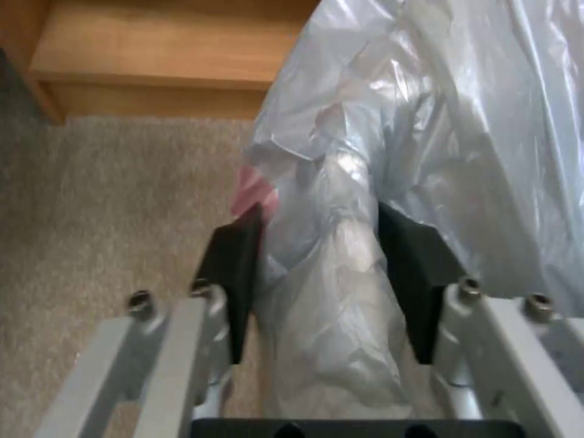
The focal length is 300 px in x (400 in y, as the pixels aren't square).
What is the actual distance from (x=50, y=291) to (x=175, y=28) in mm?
274

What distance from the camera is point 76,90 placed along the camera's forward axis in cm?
36.1

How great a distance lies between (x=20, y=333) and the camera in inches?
11.91

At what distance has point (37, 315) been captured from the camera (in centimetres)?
31.0

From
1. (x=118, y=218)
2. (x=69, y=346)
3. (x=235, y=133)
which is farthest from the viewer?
(x=235, y=133)

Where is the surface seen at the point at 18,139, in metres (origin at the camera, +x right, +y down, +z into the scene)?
(-0.346, -0.075, 0.368)

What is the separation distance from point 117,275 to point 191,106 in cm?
18.3

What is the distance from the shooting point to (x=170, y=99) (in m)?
0.38

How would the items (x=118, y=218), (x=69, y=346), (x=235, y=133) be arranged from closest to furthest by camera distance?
(x=69, y=346)
(x=118, y=218)
(x=235, y=133)

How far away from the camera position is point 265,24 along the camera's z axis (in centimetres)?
39.9

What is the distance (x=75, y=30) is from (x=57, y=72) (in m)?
0.05

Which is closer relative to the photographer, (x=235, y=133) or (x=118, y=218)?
(x=118, y=218)

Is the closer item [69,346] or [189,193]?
[69,346]

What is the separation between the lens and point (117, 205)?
35.9 centimetres

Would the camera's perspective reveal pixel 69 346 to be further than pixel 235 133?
No

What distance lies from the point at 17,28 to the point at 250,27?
255 mm

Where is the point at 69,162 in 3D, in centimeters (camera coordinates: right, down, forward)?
(-28.1, -5.2, 36.8)

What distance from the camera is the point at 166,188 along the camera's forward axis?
0.37m

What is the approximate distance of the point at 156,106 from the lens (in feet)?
1.27

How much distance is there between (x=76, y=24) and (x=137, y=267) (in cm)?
23.8

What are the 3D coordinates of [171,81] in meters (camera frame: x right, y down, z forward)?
(-0.146, -0.124, 0.355)

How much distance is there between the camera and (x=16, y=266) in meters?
0.32

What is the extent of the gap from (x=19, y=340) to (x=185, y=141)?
9.45 inches
